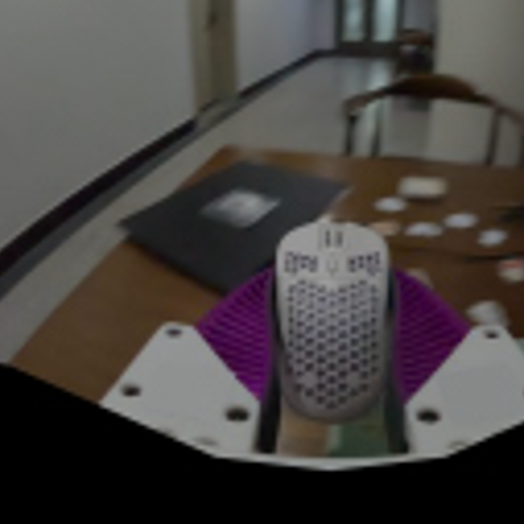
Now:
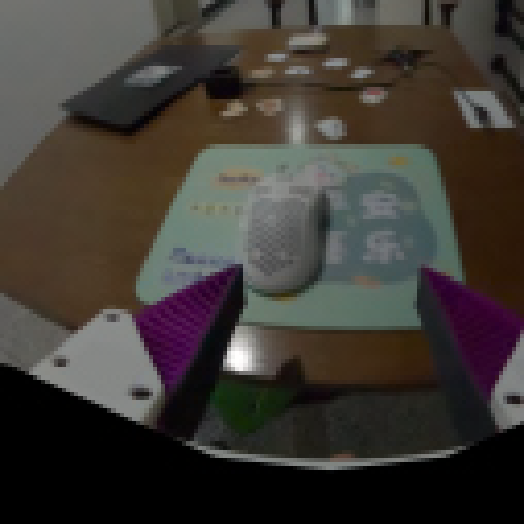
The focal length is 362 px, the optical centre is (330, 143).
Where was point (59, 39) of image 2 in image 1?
[94, 98]
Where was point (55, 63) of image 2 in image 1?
[87, 124]
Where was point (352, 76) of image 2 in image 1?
[484, 240]
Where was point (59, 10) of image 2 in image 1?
[98, 67]
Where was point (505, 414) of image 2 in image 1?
on the gripper
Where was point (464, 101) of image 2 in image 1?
out of view
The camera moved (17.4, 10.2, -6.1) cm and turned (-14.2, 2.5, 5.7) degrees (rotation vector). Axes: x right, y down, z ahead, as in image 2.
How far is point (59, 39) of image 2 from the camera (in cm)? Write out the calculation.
Same point in image 1: (94, 98)
Lens distortion: too large to triangulate
Depth by eye ≈ 174.7 cm
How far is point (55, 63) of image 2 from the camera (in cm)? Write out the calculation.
Same point in image 1: (87, 124)
Lens distortion: too large to triangulate
Depth by eye ≈ 174.8 cm
